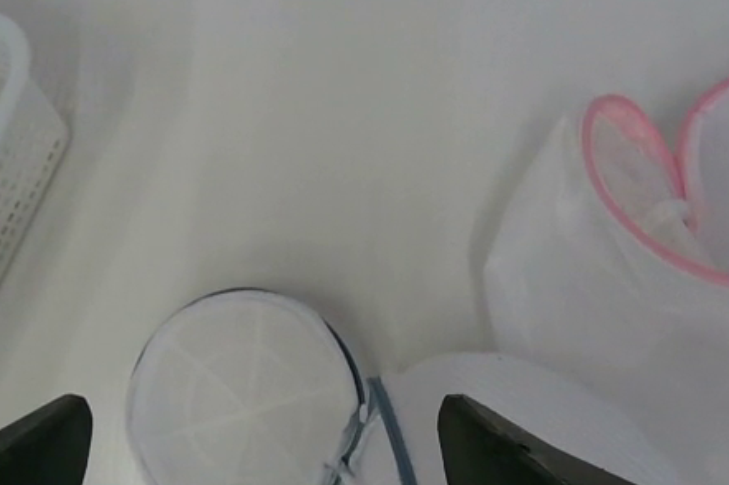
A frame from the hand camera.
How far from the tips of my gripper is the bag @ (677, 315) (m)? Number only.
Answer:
0.26
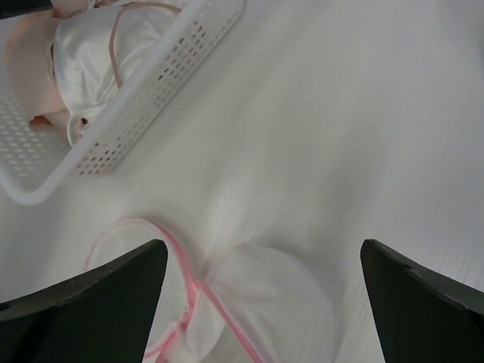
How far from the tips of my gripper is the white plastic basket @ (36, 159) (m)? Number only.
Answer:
0.36
